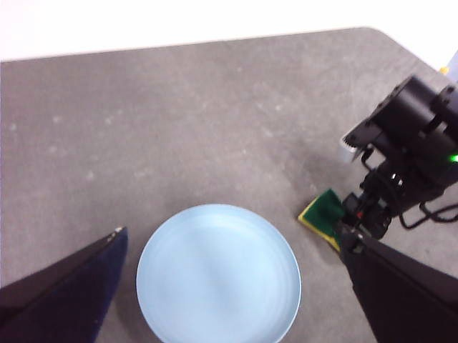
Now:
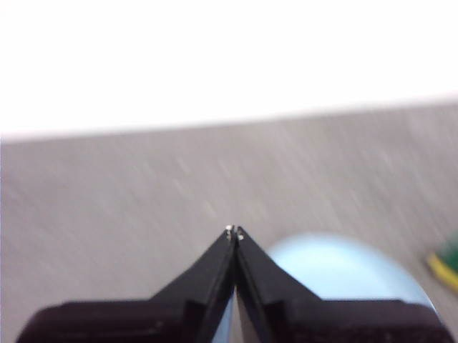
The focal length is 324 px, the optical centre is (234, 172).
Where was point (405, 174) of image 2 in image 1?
[288, 118]
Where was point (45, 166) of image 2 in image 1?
out of view
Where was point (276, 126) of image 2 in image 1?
[165, 56]
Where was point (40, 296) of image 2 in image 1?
out of view
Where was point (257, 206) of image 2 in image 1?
[143, 167]
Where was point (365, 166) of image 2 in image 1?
[253, 110]
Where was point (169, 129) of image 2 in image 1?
[30, 61]
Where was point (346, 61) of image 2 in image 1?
out of view
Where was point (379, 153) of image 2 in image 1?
[268, 94]
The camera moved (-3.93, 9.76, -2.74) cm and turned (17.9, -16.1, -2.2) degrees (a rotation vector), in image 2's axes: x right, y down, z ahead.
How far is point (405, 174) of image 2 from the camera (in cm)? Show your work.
In image 1: (288, 118)
Lens distortion: small
With the camera's turn undone = (288, 118) rotated by (-17.9, 16.1, 2.2) degrees = (390, 225)
Shift in y = 225 − 174 = 51 px
Pixels from centre = 225 − 172 = 53 px
Depth = (focal length × move down − pixels from centre × move ahead) / shift = (324 × 9.76 − 53 × (-2.74)) / 51 = (3162.24 − (-145.22)) / 51 = 3307.46 / 51 = 64.9 cm
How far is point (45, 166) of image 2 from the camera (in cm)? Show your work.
In image 1: out of view, so can't triangulate
Depth ≈ 64.8 cm
